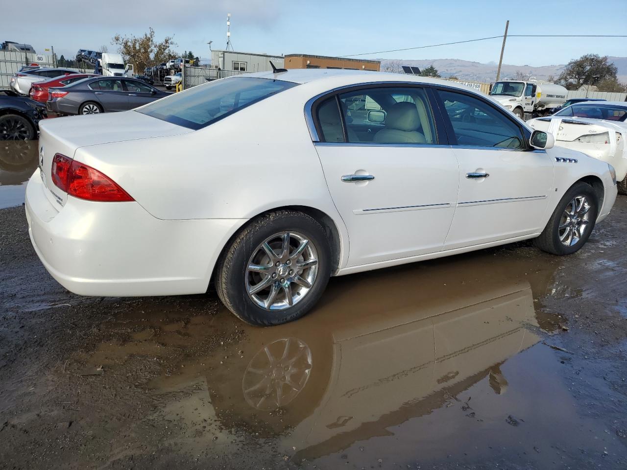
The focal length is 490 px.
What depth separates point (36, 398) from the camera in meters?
2.43

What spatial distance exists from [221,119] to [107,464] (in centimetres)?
191

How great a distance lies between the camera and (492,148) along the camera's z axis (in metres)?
4.02

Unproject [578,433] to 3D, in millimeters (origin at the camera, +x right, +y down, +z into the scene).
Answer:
(1330, 993, 2467)

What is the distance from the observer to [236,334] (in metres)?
3.16

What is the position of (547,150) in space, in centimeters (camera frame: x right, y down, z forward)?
(216, -78, 454)

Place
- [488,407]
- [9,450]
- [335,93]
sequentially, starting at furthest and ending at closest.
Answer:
[335,93] > [488,407] > [9,450]

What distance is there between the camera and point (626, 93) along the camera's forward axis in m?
41.6

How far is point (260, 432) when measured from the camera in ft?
7.59

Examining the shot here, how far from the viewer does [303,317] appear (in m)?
3.44

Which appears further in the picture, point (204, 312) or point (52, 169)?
point (204, 312)

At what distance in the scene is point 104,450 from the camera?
6.98 ft

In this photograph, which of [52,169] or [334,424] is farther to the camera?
[52,169]

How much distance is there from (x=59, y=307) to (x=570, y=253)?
482cm

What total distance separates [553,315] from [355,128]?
6.91 ft

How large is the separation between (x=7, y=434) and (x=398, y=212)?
2.58m

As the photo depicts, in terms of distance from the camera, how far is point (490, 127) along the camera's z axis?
13.7ft

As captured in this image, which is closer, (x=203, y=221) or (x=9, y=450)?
(x=9, y=450)

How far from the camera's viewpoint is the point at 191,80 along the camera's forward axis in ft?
83.2

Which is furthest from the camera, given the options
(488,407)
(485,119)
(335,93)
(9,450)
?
(485,119)

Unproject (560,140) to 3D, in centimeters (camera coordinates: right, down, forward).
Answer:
(429, -164, 857)

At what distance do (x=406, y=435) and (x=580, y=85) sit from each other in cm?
6344

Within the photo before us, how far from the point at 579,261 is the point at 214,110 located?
4024 mm
